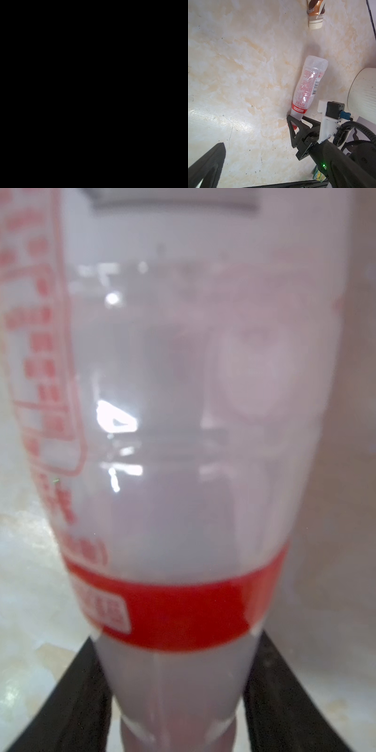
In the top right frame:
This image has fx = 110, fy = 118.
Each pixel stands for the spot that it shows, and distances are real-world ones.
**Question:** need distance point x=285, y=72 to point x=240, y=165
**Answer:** 10.7 in

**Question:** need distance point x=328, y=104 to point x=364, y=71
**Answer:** 15.5 in

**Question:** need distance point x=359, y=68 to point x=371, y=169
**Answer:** 18.0 in

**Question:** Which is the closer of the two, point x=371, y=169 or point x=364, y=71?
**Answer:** point x=371, y=169

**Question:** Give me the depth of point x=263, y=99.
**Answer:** 10.5 in

